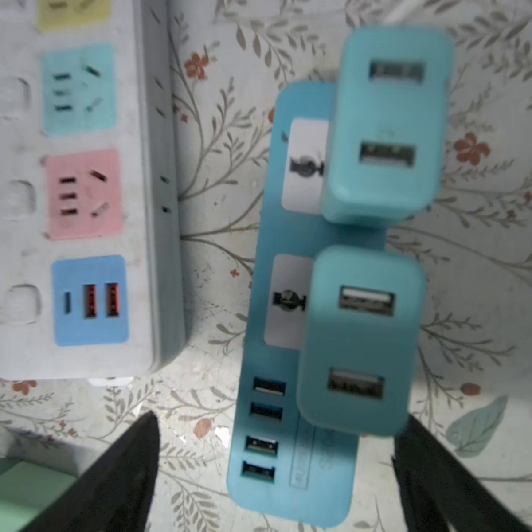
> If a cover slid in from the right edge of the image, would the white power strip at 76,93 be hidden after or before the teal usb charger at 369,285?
After.
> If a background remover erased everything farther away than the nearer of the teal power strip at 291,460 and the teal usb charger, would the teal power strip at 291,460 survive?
No.
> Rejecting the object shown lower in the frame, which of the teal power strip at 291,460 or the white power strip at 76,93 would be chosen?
The white power strip.
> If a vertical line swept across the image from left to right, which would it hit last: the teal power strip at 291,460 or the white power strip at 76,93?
The teal power strip.
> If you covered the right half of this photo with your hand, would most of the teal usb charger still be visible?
No.
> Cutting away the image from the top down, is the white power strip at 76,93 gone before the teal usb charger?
Yes.
